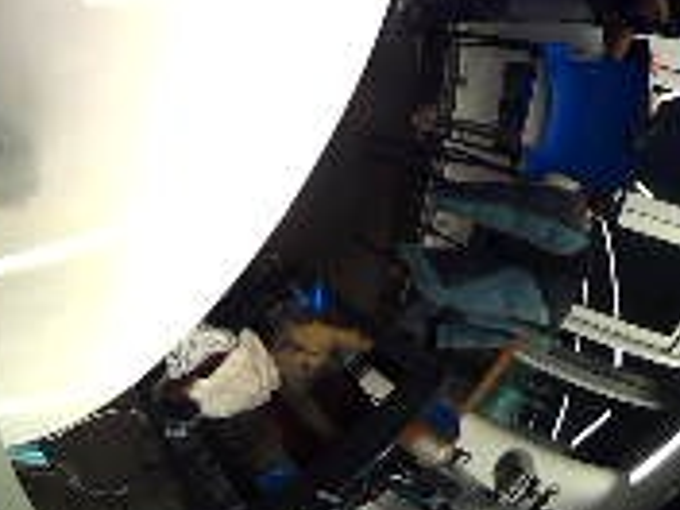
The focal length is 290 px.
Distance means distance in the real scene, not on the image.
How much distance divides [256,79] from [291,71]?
0.02 metres

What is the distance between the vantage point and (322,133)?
16.0 cm

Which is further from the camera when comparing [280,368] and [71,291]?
[280,368]

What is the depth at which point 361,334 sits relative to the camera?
3.334 ft

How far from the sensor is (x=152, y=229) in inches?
4.62

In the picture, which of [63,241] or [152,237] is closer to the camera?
[63,241]

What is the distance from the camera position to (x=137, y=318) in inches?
5.40

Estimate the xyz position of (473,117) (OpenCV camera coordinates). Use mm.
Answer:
(1103, -979, 2048)

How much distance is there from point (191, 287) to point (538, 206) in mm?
1121

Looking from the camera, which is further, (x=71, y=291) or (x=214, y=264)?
(x=214, y=264)

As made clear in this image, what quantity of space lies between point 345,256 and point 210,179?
162.0cm

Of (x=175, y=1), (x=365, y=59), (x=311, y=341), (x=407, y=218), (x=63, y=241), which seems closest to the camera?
(x=175, y=1)

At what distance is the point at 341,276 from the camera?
181.8 cm

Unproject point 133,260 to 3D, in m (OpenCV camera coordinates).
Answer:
(-0.094, 0.010, 0.119)

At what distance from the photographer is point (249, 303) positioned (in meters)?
1.20

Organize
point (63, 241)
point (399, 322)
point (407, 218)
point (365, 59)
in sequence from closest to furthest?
point (63, 241)
point (365, 59)
point (399, 322)
point (407, 218)

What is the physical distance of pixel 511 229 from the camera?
1.01 metres

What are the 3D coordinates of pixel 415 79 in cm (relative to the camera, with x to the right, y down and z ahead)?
(47.9, -96.1, 145.1)

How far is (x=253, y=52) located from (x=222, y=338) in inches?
38.26

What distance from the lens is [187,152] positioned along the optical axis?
0.11 meters

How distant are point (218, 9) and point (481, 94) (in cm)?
241.7

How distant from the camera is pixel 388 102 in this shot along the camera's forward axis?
1360mm

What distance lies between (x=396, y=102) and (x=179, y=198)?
5.103 feet
